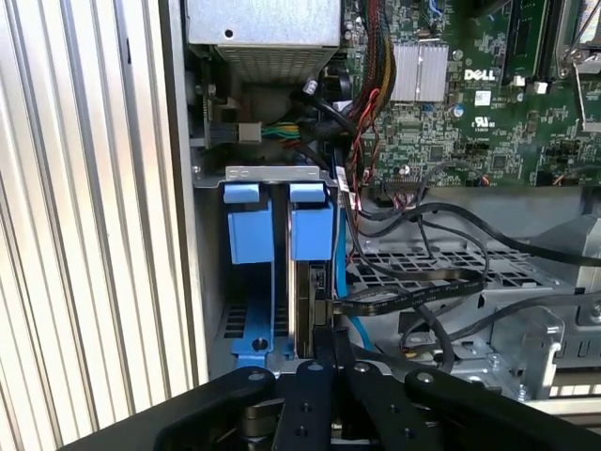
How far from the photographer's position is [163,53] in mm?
152

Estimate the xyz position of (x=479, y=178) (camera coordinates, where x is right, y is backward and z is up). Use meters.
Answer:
(0.155, -0.320, 0.045)

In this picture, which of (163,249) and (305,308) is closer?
(305,308)

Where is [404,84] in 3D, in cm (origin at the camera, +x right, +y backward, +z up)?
(8.3, -29.6, 11.7)

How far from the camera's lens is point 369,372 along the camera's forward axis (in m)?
0.102

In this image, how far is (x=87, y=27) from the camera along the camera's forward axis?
0.287 metres

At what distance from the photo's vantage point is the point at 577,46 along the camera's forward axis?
30.3 cm

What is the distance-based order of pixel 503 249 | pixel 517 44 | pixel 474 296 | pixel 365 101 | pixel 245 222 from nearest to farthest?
pixel 245 222
pixel 365 101
pixel 474 296
pixel 517 44
pixel 503 249

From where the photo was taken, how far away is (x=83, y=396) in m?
0.362

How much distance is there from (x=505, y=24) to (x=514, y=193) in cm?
14.5

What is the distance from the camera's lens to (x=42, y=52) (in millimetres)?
288

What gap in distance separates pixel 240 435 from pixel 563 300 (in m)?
0.230

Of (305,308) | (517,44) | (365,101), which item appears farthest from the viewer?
(517,44)

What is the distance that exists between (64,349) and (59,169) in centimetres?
17.0

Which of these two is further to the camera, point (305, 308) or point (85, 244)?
point (85, 244)

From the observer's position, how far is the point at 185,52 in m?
0.153

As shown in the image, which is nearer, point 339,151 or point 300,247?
point 300,247

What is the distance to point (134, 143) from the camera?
31.1 cm

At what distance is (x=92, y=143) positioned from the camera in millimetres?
308

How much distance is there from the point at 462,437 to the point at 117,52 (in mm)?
336

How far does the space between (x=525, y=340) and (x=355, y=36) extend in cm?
24.7

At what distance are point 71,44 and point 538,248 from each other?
0.405m

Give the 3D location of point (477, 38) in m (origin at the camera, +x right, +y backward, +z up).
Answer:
(0.143, -0.296, 0.154)
